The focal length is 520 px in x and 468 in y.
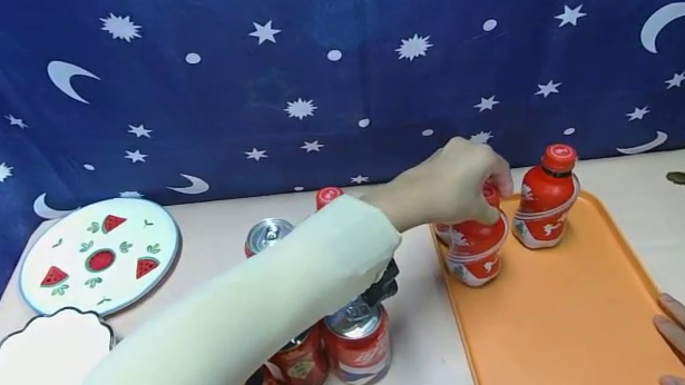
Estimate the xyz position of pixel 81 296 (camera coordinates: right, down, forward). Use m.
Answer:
(-0.327, 0.144, 0.650)

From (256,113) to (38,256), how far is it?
39.3 cm

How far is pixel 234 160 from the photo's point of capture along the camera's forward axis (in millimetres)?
655

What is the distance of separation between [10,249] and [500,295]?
0.642 m

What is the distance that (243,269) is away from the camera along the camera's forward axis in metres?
0.373

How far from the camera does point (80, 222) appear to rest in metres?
0.734

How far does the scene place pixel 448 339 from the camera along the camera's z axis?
59.3cm

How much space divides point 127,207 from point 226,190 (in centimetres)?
15.3

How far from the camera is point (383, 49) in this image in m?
0.514

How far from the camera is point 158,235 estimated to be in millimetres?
711

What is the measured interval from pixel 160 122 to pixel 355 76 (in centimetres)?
23.2

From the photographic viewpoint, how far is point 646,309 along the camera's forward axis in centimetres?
59.0

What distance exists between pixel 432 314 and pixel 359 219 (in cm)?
27.5

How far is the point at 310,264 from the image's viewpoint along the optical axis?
373 millimetres

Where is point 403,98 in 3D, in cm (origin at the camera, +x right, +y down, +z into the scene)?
(6.9, -11.9, 58.0)

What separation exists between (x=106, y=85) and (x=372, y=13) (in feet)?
0.942

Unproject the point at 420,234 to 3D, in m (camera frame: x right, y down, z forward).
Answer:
(0.101, 0.059, 0.687)

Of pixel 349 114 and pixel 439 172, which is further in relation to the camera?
pixel 349 114

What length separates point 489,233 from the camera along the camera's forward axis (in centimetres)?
54.4
